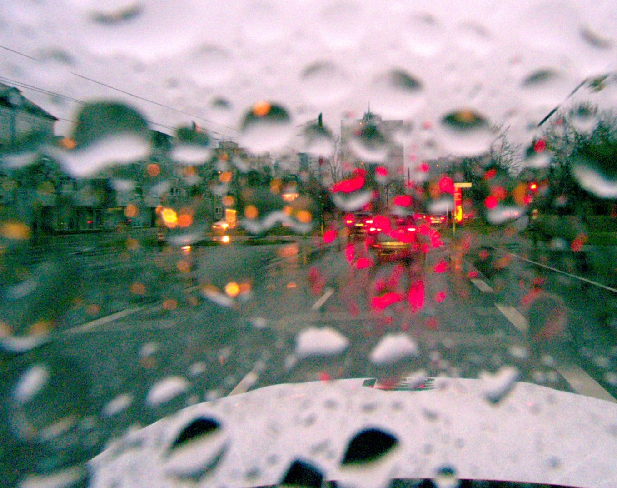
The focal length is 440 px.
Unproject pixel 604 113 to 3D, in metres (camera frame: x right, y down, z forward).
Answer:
(23.18, -10.06, 30.25)

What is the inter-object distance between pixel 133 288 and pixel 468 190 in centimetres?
1936

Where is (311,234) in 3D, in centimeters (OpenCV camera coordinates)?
(47, -72, 3207)

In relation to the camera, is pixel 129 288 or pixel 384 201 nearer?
pixel 384 201

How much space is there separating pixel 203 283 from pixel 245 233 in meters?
26.0

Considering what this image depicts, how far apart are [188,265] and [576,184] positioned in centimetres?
3802

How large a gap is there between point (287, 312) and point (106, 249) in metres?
21.2

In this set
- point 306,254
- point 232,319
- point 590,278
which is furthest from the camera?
point 306,254

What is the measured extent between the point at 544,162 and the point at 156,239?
35888mm

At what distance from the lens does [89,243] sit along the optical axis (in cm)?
2560

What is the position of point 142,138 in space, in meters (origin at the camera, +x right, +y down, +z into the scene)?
(-26.64, -17.41, 78.70)

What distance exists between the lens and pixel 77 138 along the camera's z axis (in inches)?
2288

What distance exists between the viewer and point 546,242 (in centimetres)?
1839

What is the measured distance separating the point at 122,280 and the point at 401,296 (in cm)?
1812

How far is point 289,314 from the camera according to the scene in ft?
22.7

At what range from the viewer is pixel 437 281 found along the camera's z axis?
1256 centimetres

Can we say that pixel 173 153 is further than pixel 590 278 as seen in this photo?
Yes

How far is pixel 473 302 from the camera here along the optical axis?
972 inches

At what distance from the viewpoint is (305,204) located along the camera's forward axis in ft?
92.3

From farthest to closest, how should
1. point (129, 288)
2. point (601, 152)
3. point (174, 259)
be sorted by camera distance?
point (601, 152), point (129, 288), point (174, 259)

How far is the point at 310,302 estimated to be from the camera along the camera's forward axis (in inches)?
310

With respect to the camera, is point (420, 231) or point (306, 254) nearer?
point (420, 231)

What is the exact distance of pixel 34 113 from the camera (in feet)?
190
